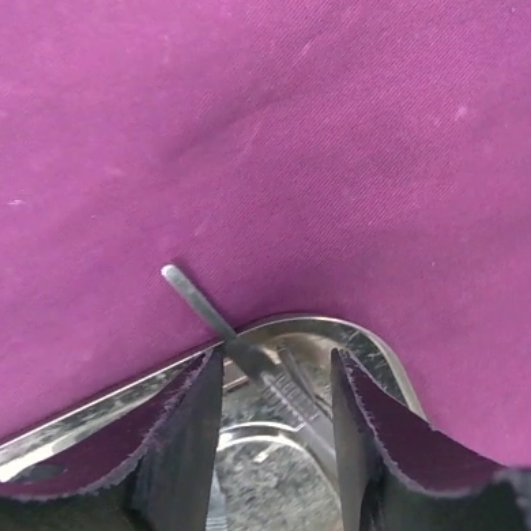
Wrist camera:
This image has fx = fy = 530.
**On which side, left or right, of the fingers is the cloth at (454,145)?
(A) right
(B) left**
A

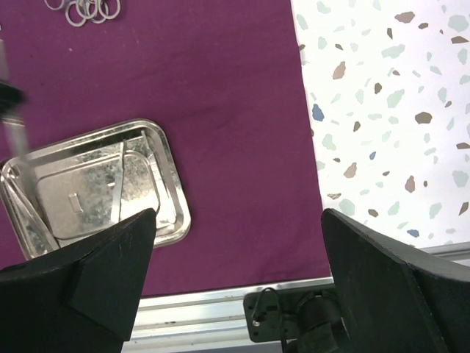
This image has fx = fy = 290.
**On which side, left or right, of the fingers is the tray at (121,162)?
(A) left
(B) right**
A

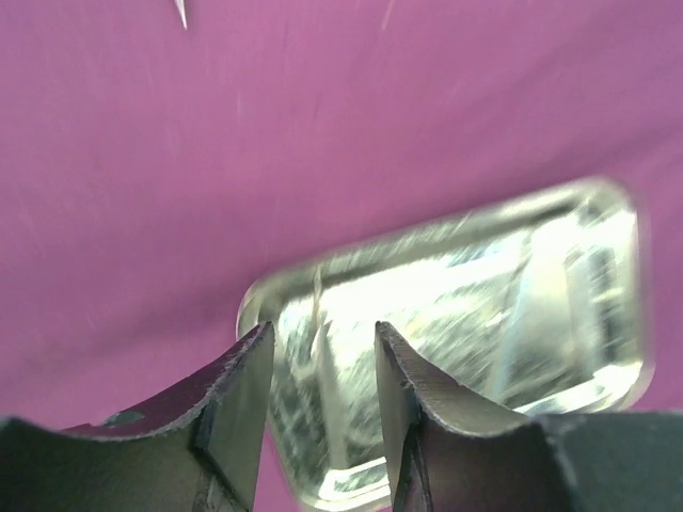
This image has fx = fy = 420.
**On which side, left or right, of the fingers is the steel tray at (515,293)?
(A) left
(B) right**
B

